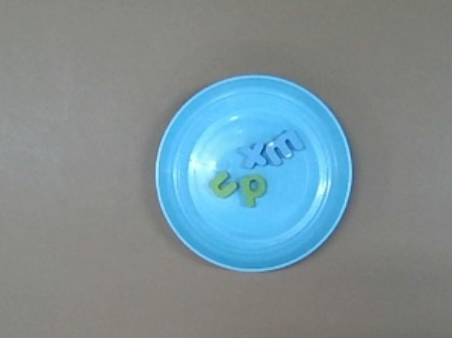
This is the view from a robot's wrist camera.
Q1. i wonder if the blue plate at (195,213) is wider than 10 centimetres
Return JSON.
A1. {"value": true}

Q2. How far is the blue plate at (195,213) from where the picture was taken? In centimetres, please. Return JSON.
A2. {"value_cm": 62.0}

